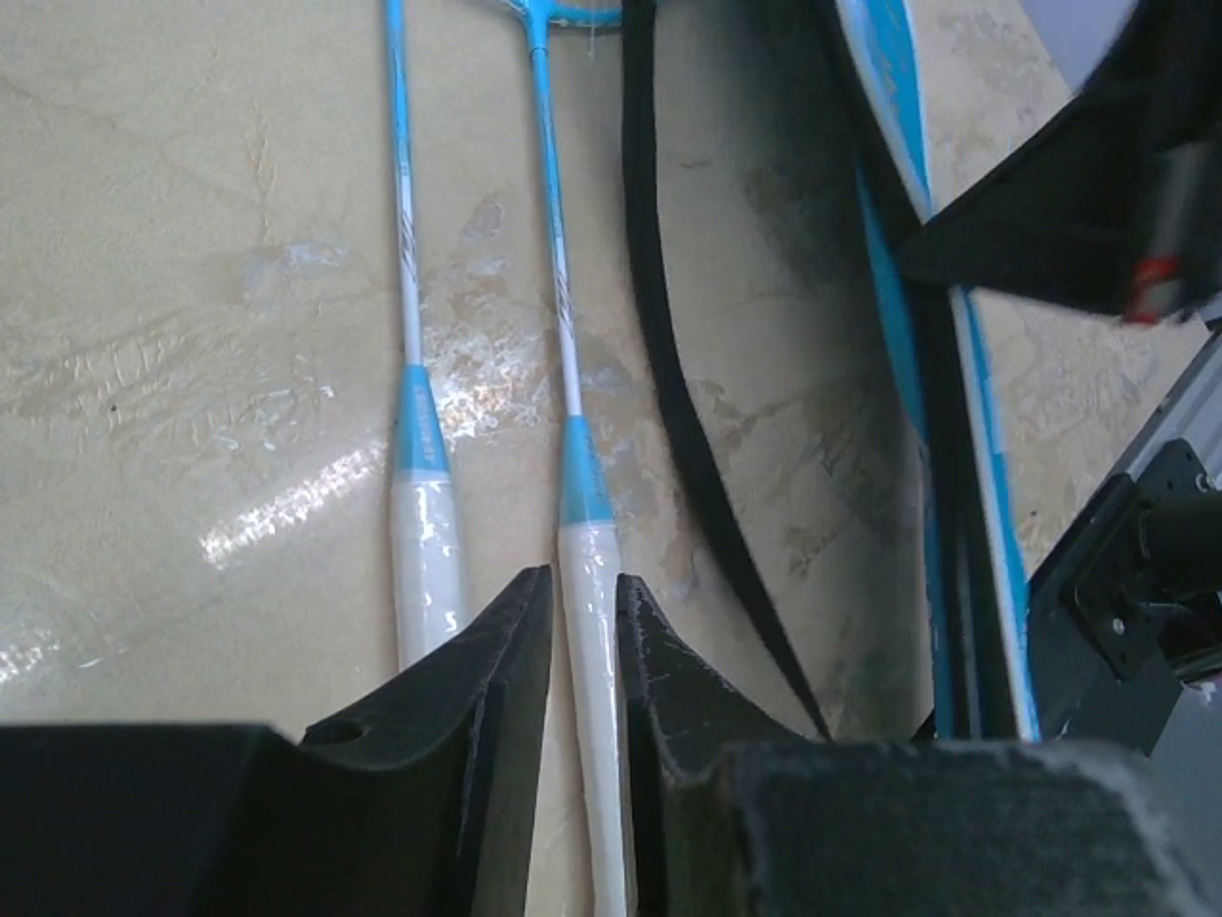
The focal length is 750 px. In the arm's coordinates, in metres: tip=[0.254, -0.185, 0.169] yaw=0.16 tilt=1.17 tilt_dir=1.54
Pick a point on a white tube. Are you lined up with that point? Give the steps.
White tube: pixel (430, 591)
Spot straight below the gripper: (428, 633)
Gap right in the image ~ -0.005 m
Gap up in the image ~ 0.014 m
Image right, in the arm's axes = (cos(yaw), sin(yaw)) = (cos(0.16), sin(0.16)) = (0.987, 0.159)
Image up, in the arm's axes = (-sin(yaw), cos(yaw)) = (-0.159, 0.987)
Move = gap right * image right + gap up * image up = -0.005 * (0.987, 0.159) + 0.014 * (-0.159, 0.987) = (-0.007, 0.013) m
Goal = tip + move = (0.254, -0.185) + (-0.007, 0.013) = (0.247, -0.172) m
Length of the move = sqrt((-0.007)**2 + 0.013**2) = 0.015 m
Lined up (within 0.02 m)? 0.015 < 0.02, so yes
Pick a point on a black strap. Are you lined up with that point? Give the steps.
Black strap: pixel (697, 472)
Spot straight below the gripper: (428, 633)
Gap right in the image ~ 0.122 m
Gap up in the image ~ 0.079 m
Image right, in the arm's axes = (cos(yaw), sin(yaw)) = (cos(0.16), sin(0.16)) = (0.987, 0.159)
Image up, in the arm's axes = (-sin(yaw), cos(yaw)) = (-0.159, 0.987)
Move = gap right * image right + gap up * image up = 0.122 * (0.987, 0.159) + 0.079 * (-0.159, 0.987) = (0.108, 0.097) m
Goal = tip + move = (0.254, -0.185) + (0.108, 0.097) = (0.362, -0.088) m
Length of the move = sqrt(0.108**2 + 0.097**2) = 0.145 m
Lined up (within 0.02 m)? 0.145 >= 0.02, so no
